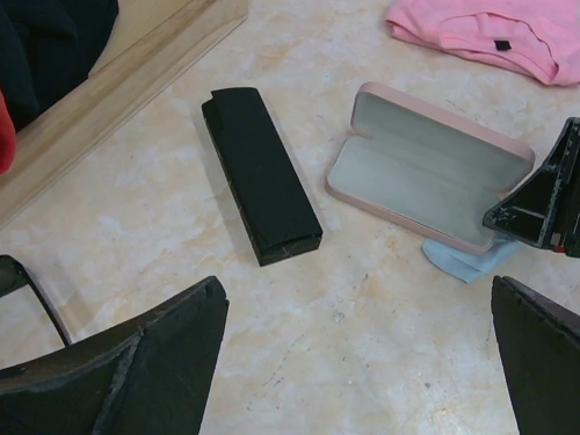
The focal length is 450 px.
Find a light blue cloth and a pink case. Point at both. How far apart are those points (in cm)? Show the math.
Light blue cloth: pixel (468, 267), depth ≈ 41.1 cm
Pink case: pixel (504, 159), depth ≈ 38.5 cm
Gap across the image ≈ 9.7 cm
Depth gap = 41.1 − 38.5 = 2.6 cm
Straight-line distance = √(gap across the image² + depth gap²) = √(9.7² + 2.6²) = 10.0 cm
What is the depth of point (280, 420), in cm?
33.1
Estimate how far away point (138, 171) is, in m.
0.397
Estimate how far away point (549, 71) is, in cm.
52.9
